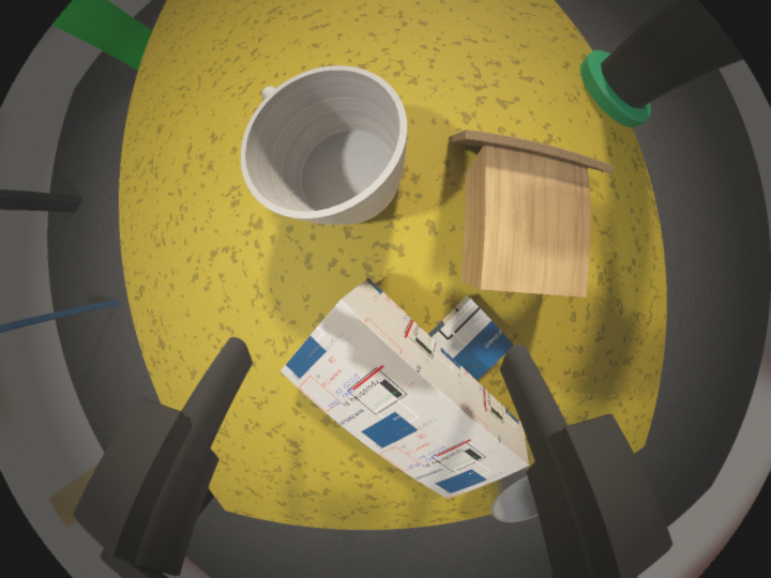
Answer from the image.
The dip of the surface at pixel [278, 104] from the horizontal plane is 88°.
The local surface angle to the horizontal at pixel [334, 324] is 15°.
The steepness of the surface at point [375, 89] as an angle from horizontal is 88°.
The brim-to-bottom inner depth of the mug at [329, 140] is 7 cm.
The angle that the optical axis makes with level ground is 82°.
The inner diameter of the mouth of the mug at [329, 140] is 8 cm.
